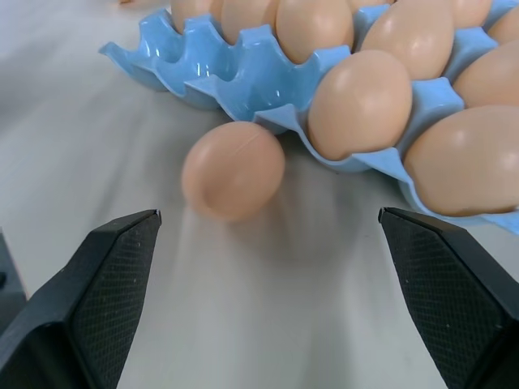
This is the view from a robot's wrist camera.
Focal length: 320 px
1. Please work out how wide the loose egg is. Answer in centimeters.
4.9
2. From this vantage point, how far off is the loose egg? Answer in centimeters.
13.7
